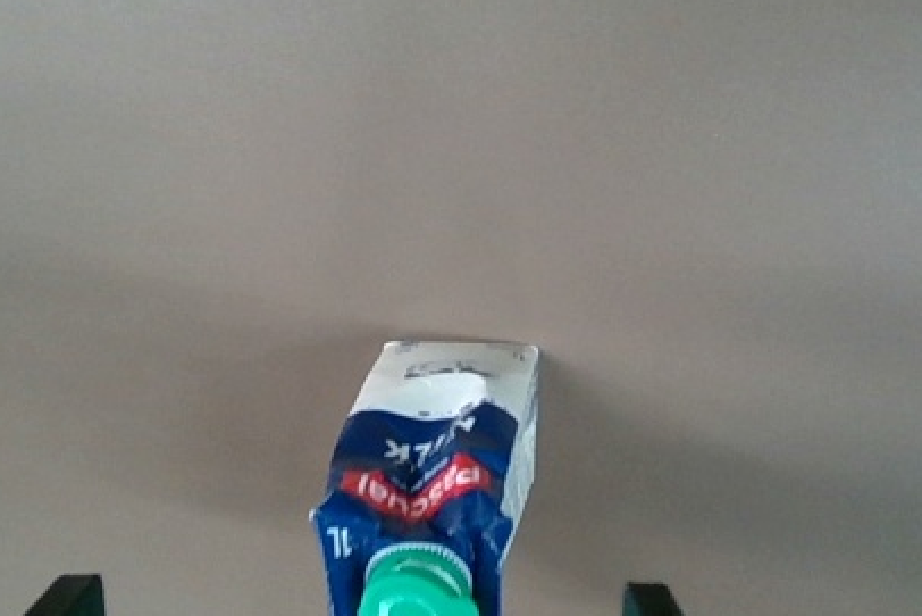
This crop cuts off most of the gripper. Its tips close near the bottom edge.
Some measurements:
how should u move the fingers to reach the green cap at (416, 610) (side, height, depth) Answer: Right by 0.8 cm, down by 3.8 cm and forward by 7.2 cm
